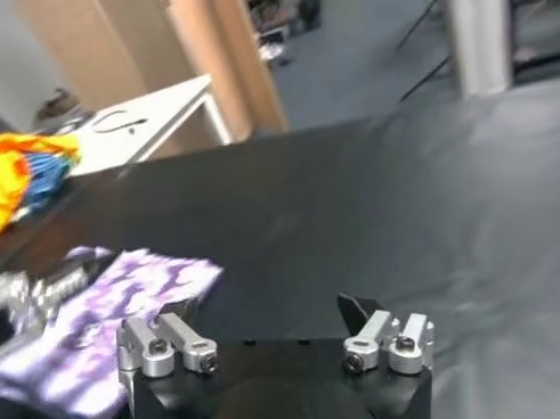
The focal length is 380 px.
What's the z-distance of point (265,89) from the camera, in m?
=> Close to 2.283 m.
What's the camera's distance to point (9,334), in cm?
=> The camera is 22.5 cm from point (9,334).
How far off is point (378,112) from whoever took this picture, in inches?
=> It's about 93.3 in away.
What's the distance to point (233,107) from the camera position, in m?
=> Depth: 2.382 m.
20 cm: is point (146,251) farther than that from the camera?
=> Yes.
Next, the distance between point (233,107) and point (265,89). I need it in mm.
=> 243 mm
